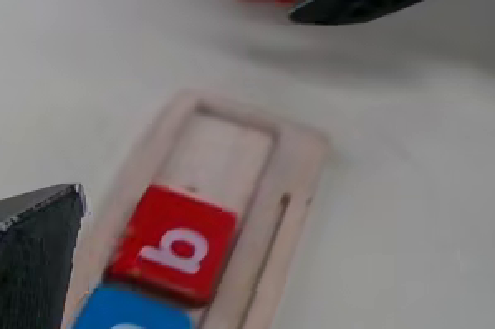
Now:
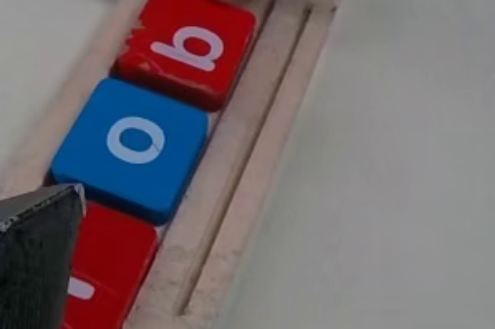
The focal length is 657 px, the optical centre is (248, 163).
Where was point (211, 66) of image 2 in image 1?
[196, 268]
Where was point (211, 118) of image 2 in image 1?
[196, 318]
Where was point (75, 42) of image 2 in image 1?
hidden
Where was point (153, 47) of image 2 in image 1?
[142, 252]
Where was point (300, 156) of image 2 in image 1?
out of view
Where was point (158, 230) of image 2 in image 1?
out of view
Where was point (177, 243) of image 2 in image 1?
out of view
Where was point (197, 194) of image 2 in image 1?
out of view
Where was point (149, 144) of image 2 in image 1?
out of view
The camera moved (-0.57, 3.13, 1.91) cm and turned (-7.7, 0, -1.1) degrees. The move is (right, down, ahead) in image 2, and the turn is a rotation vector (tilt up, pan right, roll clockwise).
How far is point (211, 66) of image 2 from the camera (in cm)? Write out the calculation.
Match in image 1: (196, 268)
Lens distortion: small
Without the rotation = (196, 268) rotated by (7.7, 0, 1.1) degrees = (195, 178)
Shift in y = 178 − 66 = 112 px
Pixels from centre = 178 − 163 = 15 px
Depth = (focal length × move down − pixels from centre × move ahead) ÷ shift = (657 × 3.13 − 15 × 1.91) ÷ 112 = (2056.41 − 28.65) ÷ 112 = 2027.76 ÷ 112 = 18.1 cm
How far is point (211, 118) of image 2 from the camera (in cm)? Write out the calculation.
Match in image 1: (196, 318)
Lens distortion: small
Without the rotation = (196, 318) rotated by (7.7, 0, 1.1) degrees = (195, 226)
Shift in y = 226 − 118 = 108 px
Pixels from centre = 226 − 163 = 63 px
Depth = (focal length × move down − pixels from centre × move ahead) ÷ shift = (657 × 3.13 − 63 × 1.91) ÷ 108 = (2056.41 − 120.33) ÷ 108 = 1936.08 ÷ 108 = 17.9 cm
